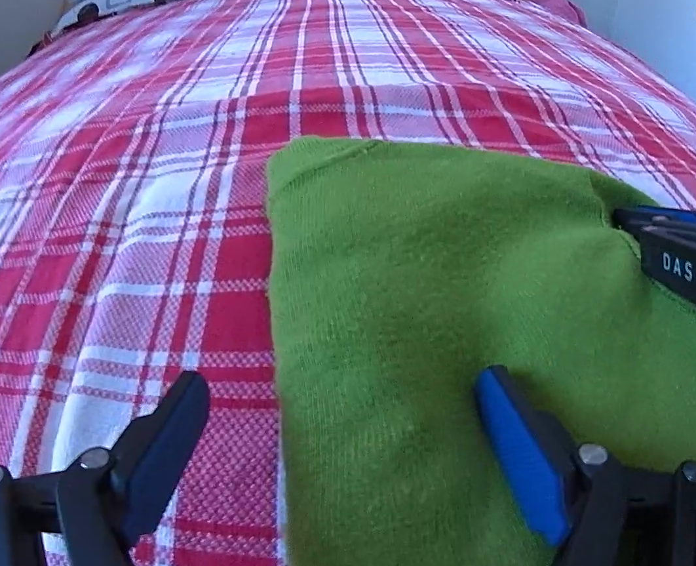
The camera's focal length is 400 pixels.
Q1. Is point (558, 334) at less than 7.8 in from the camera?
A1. Yes

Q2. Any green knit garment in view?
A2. Yes

